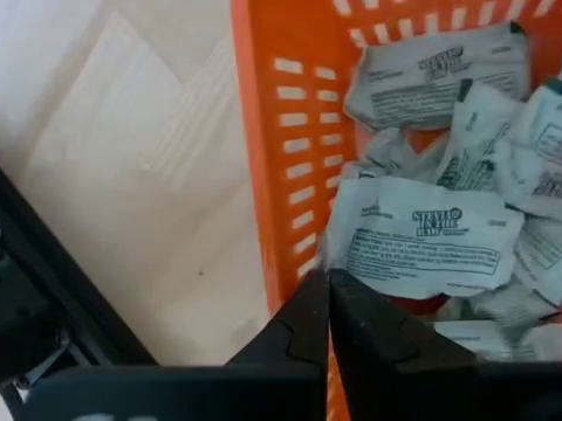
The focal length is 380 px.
Prompt: Work out how far left or right the orange bin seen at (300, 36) is from the claw. Roughly is fine. Tell me briefly.
Response: For the orange bin: 7mm left.

Prompt: Work out how far left or right the packet seen at (411, 70) is from the claw. Roughly is fine. Tell me briefly.
Response: For the packet seen at (411, 70): 28mm right.

Prompt: Where along the depth axis is the orange bin, counting from the camera? Roughly is fine. Tell me briefly.
Response: About 104mm.

